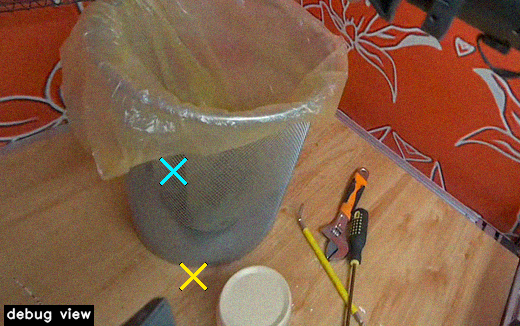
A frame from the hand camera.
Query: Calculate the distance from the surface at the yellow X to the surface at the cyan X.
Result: distance from the surface at the yellow X to the surface at the cyan X is roughly 19.0 cm
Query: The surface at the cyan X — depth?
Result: The camera's distance to the surface at the cyan X comes out to 41.7 cm.
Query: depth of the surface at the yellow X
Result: The surface at the yellow X sits 55.2 cm from the camera.
